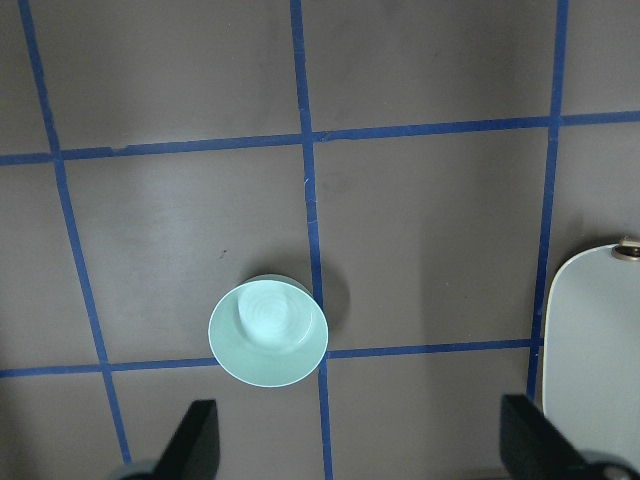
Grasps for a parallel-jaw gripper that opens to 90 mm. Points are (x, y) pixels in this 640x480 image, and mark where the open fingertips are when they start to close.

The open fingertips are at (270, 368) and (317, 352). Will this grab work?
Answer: No

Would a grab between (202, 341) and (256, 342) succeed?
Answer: Yes

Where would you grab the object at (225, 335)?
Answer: [[281, 339], [303, 384]]

